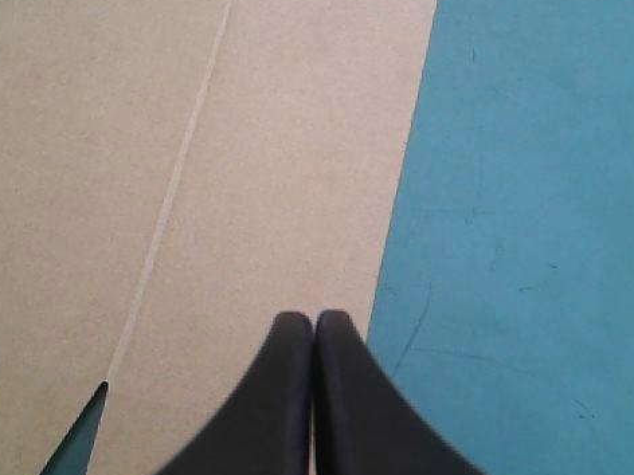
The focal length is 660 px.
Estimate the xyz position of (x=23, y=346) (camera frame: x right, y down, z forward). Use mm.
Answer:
(-121, 45, 277)

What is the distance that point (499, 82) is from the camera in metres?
0.32

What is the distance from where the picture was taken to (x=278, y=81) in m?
0.31

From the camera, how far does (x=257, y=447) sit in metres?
0.08

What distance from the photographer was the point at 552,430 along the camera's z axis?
293mm

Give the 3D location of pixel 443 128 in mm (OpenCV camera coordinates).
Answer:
(60, -52, 313)

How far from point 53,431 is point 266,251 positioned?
112 millimetres

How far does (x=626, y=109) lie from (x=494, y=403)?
0.508ft

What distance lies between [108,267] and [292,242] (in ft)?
0.26

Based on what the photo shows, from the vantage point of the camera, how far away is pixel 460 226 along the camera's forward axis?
1.002 feet

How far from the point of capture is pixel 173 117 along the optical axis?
302mm

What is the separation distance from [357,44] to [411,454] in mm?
268

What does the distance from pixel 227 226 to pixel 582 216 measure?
0.535 feet

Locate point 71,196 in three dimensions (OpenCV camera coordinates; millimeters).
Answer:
(-108, -18, 290)

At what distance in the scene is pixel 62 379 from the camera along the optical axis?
0.28 metres

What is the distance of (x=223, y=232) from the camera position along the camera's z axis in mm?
294

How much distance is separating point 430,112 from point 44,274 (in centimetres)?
18.8

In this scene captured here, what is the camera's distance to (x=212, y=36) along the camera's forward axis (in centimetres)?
31.1
